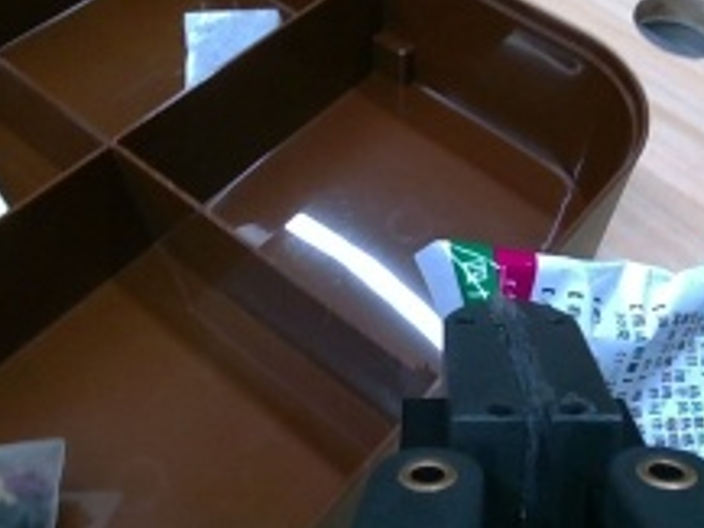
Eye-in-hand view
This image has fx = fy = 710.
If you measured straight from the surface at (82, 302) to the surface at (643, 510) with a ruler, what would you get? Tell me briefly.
The surface at (82, 302) and the surface at (643, 510) sit about 0.220 m from each other.
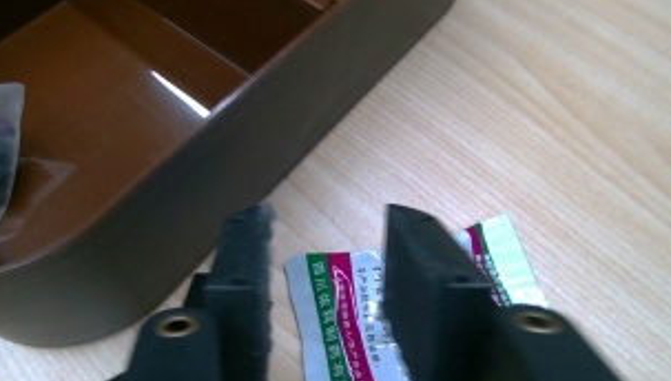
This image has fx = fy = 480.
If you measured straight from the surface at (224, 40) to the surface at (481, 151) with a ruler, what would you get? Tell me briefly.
The surface at (224, 40) and the surface at (481, 151) sit about 0.106 m from each other.
